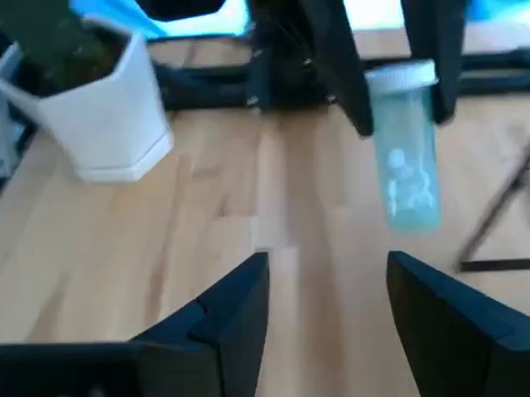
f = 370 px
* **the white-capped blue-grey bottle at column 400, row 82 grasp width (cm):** 2.0
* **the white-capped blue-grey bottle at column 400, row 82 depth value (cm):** 11.3
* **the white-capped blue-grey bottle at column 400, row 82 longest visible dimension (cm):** 5.6
